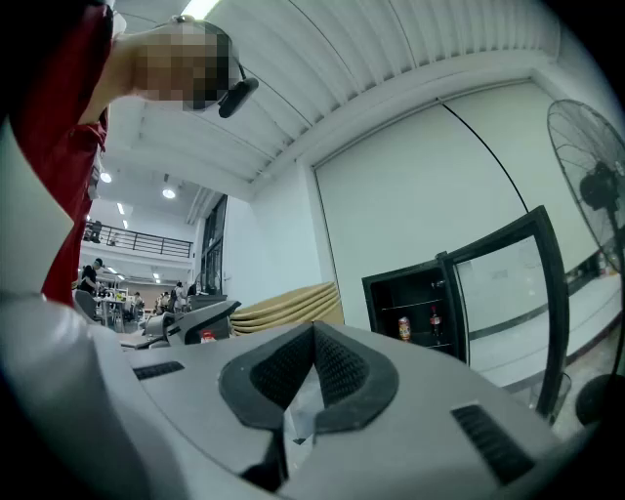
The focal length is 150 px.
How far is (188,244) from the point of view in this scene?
5623mm

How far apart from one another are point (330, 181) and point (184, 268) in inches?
273.25

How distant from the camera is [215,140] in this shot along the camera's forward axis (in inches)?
59.72

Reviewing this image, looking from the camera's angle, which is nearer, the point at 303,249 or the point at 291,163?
the point at 303,249

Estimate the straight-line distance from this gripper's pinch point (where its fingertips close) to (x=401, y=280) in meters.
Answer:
0.692

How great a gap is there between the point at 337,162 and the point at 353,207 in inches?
27.77

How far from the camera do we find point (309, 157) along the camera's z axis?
5.951ft

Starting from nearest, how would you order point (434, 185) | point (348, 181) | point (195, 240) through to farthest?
point (434, 185) < point (348, 181) < point (195, 240)

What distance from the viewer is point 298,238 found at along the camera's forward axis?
1593 millimetres

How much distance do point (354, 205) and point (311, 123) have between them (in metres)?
1.279

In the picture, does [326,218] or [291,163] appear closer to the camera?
[326,218]

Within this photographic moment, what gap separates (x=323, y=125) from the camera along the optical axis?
1539 mm

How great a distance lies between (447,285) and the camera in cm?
42.5

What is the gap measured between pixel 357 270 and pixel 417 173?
1.078 meters

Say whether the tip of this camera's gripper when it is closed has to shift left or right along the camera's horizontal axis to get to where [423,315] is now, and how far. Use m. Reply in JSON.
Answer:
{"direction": "right", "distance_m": 0.633}

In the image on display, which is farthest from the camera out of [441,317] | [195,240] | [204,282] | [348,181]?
[195,240]

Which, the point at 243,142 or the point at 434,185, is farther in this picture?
the point at 243,142

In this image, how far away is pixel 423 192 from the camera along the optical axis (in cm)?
107.6

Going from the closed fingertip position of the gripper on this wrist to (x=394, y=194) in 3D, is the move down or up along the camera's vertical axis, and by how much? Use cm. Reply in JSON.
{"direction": "up", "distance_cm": 54.8}

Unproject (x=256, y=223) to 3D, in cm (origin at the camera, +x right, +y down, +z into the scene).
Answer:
(-90.9, -38.9, 223.6)

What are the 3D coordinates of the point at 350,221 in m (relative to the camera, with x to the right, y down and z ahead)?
(0.377, -0.274, 1.488)

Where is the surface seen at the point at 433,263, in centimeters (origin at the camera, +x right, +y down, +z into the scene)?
(49.8, 6.5, 51.6)

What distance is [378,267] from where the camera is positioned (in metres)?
1.242

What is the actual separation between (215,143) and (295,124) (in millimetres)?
1132

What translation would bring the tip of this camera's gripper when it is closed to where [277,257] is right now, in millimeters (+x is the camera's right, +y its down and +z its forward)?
(-430, 65, 1660)

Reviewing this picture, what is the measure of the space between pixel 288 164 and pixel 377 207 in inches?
56.62

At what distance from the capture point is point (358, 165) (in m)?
1.517
